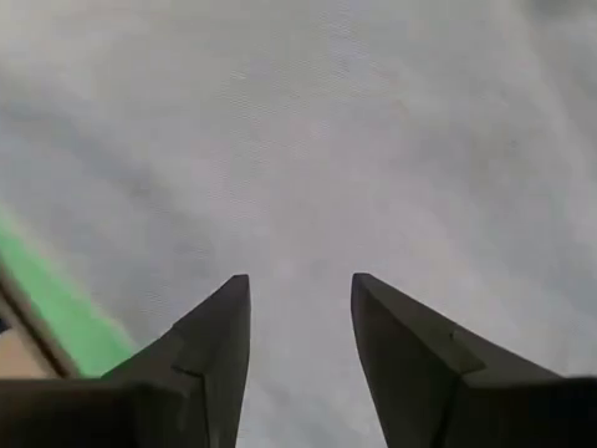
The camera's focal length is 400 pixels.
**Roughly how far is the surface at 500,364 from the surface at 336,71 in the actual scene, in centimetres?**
About 15.8 centimetres.

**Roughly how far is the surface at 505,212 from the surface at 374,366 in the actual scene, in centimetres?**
About 13.6 centimetres.

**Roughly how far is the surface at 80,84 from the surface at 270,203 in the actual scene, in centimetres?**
About 11.3 centimetres.

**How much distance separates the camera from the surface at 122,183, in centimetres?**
About 20.5 centimetres.

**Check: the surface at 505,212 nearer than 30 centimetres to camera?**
Yes.

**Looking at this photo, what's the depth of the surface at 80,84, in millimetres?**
About 196 millimetres.

